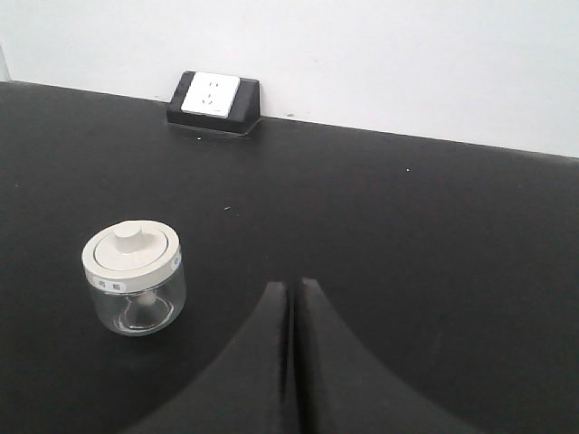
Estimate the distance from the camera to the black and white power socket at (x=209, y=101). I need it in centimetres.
77.5 cm
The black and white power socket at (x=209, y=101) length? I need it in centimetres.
15.6 cm
